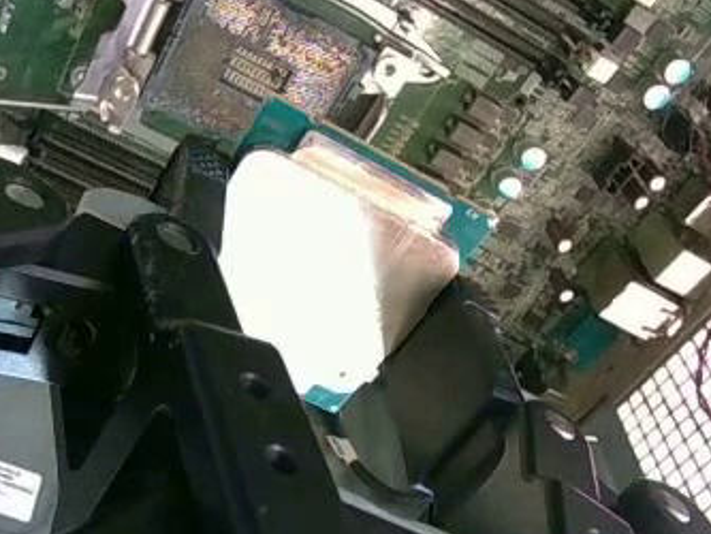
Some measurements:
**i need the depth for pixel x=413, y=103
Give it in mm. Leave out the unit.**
278

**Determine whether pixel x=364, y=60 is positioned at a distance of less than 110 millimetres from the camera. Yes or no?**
No.

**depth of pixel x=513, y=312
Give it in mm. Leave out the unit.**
328

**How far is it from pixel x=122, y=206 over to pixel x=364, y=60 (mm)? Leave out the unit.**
159

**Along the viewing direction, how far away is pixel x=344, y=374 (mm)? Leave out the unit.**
159

